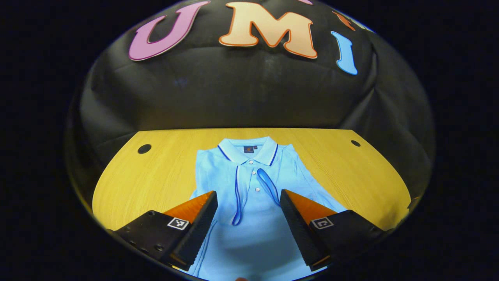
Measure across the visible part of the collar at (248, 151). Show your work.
Actual size ~ 13.9 cm
Opposite edges: (220, 151), (276, 151)
Size in pixels = 276 - 220 = 56 px
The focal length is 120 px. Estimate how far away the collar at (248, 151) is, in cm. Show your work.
Depth = focal length * actual size / size in pixels = 120 * 13.9 / 56 = 29.8 cm
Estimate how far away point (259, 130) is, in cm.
43.0
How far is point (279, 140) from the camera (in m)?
0.385
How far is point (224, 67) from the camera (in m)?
0.304
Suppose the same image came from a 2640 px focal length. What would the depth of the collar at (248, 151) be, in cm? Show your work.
Depth = focal length * actual size / size in pixels = 2640 * 13.9 / 56 = 655.3 cm
